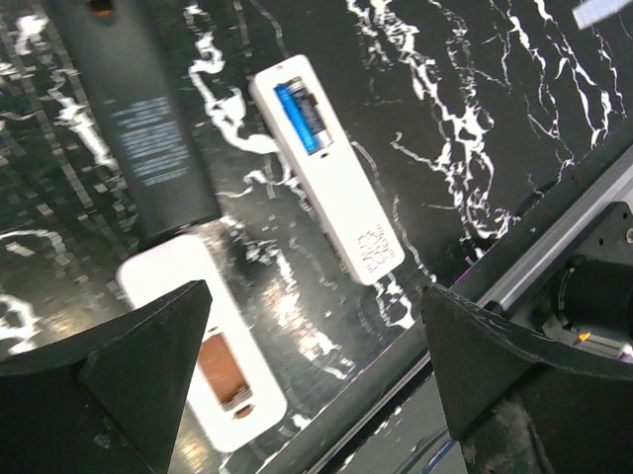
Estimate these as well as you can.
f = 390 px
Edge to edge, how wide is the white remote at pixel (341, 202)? The white remote at pixel (341, 202) is roughly 39 mm across.
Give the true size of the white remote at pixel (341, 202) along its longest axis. The real-world length of the white remote at pixel (341, 202) comes to approximately 148 mm.
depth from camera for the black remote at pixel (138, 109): The z-distance from the camera to the black remote at pixel (138, 109) is 205 mm.
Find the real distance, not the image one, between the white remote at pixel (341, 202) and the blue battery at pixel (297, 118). The segment joining the white remote at pixel (341, 202) and the blue battery has a length of 58 mm.
